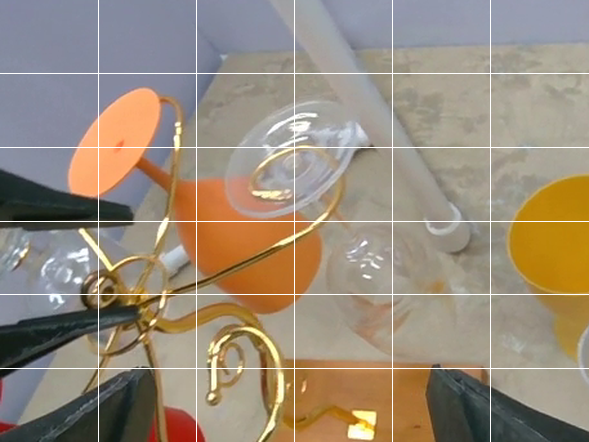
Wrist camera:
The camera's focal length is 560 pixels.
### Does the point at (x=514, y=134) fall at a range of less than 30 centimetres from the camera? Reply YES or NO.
NO

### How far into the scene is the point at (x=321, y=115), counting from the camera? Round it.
Looks like 27 centimetres.

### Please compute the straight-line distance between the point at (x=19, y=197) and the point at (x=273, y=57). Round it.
Around 71 centimetres.

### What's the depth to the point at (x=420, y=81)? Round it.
Around 71 centimetres.

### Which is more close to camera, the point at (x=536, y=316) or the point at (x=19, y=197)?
Closer: the point at (x=19, y=197)

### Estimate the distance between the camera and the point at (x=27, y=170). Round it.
78 centimetres, roughly.

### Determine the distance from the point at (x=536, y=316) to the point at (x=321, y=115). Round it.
33 centimetres

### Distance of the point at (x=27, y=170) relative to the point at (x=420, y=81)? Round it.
Around 54 centimetres.

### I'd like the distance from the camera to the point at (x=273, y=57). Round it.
Roughly 90 centimetres from the viewpoint.

